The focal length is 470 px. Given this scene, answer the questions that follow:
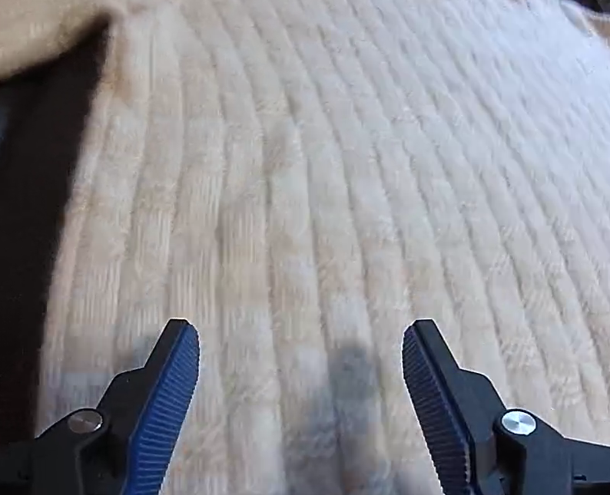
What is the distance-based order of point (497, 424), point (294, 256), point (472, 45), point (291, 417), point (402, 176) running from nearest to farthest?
point (497, 424) → point (291, 417) → point (294, 256) → point (402, 176) → point (472, 45)

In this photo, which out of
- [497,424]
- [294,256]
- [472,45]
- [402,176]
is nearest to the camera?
[497,424]

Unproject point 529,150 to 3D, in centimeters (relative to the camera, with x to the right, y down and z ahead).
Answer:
(12.5, -5.1, 23.5)

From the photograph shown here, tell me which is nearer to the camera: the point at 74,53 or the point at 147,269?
the point at 147,269

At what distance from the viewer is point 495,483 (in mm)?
69

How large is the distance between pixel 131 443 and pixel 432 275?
131 mm

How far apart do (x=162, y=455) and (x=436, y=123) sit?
20.3 centimetres

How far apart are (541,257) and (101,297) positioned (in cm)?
17.9

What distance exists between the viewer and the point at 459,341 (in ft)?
0.525

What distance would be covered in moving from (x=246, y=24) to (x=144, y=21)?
0.064 meters

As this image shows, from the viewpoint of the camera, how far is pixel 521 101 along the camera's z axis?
0.265 meters

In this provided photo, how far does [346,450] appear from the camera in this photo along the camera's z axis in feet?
0.428

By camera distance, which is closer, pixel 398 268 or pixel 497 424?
pixel 497 424

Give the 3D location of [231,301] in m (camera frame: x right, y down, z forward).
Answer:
(-0.024, 0.018, 0.153)

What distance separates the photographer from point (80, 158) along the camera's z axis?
6.80 inches

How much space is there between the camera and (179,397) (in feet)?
0.342

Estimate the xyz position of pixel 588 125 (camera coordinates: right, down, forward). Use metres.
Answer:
(0.193, -0.079, 0.269)

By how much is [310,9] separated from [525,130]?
0.154 metres

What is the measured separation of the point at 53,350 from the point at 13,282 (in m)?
0.037

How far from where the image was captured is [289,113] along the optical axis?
211 millimetres

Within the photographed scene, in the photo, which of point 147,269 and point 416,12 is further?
point 416,12

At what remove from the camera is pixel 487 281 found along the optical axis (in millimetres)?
179

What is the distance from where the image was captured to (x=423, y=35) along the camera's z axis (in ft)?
0.939
